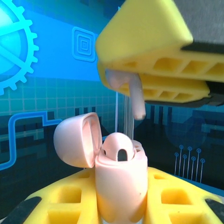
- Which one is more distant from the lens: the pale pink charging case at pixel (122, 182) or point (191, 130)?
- Point (191, 130)
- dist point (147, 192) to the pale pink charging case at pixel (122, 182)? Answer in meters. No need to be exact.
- 0.01 meters
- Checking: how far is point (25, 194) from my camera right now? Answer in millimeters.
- 567 millimeters
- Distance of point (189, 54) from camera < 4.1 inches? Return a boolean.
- True
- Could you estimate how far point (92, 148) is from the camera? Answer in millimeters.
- 74 millimeters
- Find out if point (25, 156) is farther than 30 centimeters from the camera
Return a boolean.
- True
